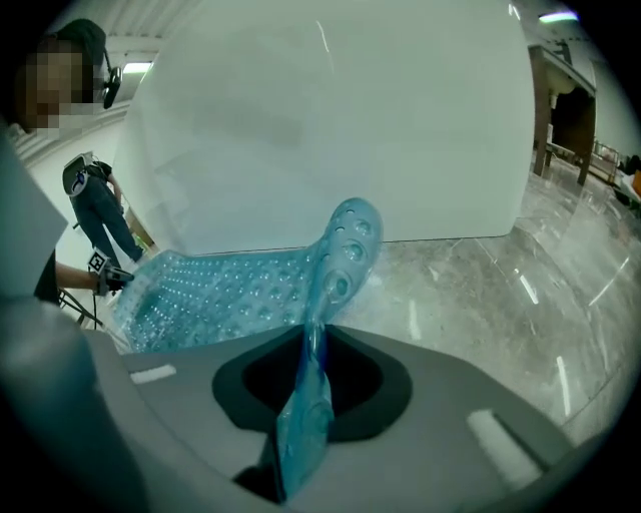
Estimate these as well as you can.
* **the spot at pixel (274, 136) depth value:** 187mm
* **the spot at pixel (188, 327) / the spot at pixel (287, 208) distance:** 301mm
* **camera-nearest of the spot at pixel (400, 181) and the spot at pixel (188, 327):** The spot at pixel (400, 181)
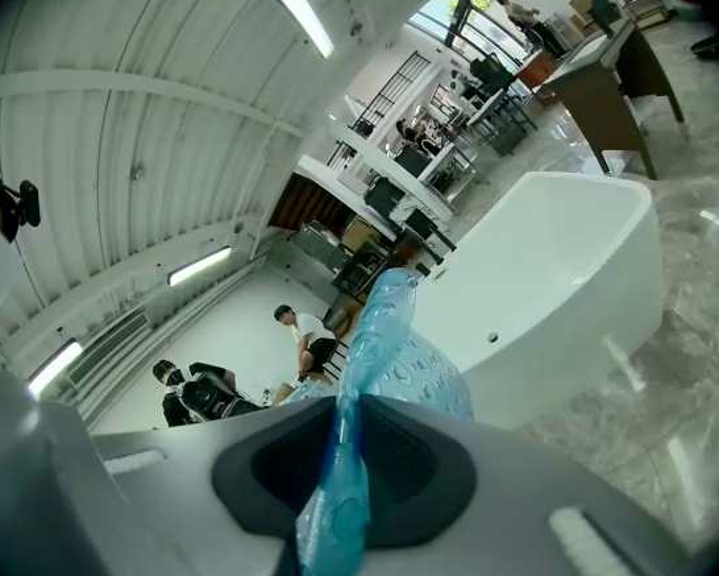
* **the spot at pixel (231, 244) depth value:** 2972mm
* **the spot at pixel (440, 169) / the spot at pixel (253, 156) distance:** 2663mm
